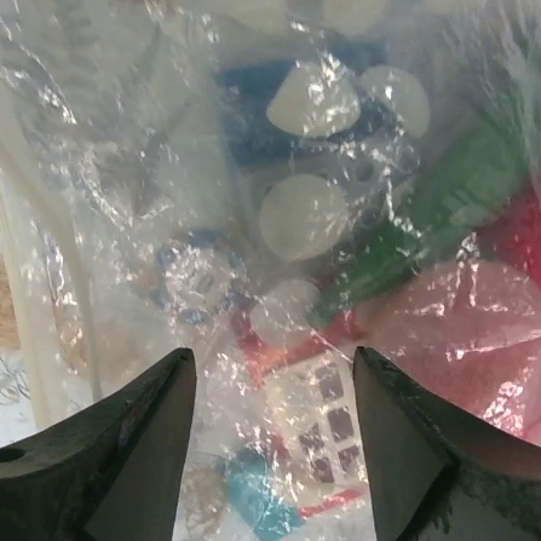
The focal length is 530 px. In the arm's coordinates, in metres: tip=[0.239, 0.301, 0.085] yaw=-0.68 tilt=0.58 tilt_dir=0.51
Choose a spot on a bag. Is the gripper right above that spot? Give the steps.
Bag: at (157, 182)
Spot straight below the gripper: (231, 279)
Gap right in the picture ≈ -0.028 m
Gap up in the picture ≈ 0.042 m
Picture right, in the arm's axes = (cos(yaw), sin(yaw)) = (cos(-0.68), sin(-0.68)) = (0.778, -0.629)
Picture up, in the arm's axes = (-sin(yaw), cos(yaw)) = (0.629, 0.778)
Move = gap right · picture right + gap up · picture up = -0.028 · (0.778, -0.629) + 0.042 · (0.629, 0.778) = (0.005, 0.050) m
Target = tip + move = (0.239, 0.301) + (0.005, 0.050) = (0.244, 0.351) m
Length of the move = √(0.005² + 0.050²) = 0.050 m
Lined up (within 0.02 m)? 0.050 ≥ 0.02, so no
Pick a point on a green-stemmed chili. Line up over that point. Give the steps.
Green-stemmed chili: at (484, 170)
Spot straight below the gripper: (231, 279)
Gap right in the picture ≈ 0.080 m
Gap up in the picture ≈ 0.048 m
Picture right, in the arm's axes = (cos(yaw), sin(yaw)) = (cos(-0.68), sin(-0.68)) = (0.778, -0.629)
Picture up, in the arm's axes = (-sin(yaw), cos(yaw)) = (0.629, 0.778)
Move = gap right · picture right + gap up · picture up = 0.080 · (0.778, -0.629) + 0.048 · (0.629, 0.778) = (0.092, -0.013) m
Target = tip + move = (0.239, 0.301) + (0.092, -0.013) = (0.331, 0.288) m
Length of the move = √(0.092² + (-0.013)²) = 0.093 m
Lined up to begin with (within 0.02 m)? 0.093 ≥ 0.02, so no
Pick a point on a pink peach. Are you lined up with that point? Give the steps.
Pink peach: at (472, 339)
Spot straight below the gripper: (231, 279)
Gap right in the picture ≈ 0.067 m
Gap up in the picture ≈ -0.003 m
Picture right, in the arm's axes = (cos(yaw), sin(yaw)) = (cos(-0.68), sin(-0.68)) = (0.778, -0.629)
Picture up, in the arm's axes = (-sin(yaw), cos(yaw)) = (0.629, 0.778)
Move = gap right · picture right + gap up · picture up = 0.067 · (0.778, -0.629) + (-0.003) · (0.629, 0.778) = (0.050, -0.044) m
Target = tip + move = (0.239, 0.301) + (0.050, -0.044) = (0.289, 0.257) m
Length of the move = √(0.050² + (-0.044)²) = 0.067 m
Lined up (within 0.02 m)? 0.067 ≥ 0.02, so no
